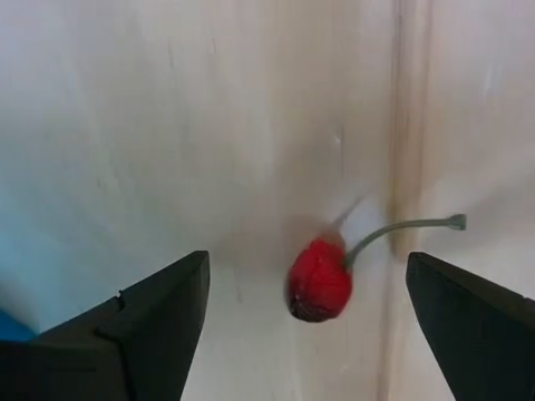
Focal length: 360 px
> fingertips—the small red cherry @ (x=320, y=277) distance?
Approx. 0.3 inches
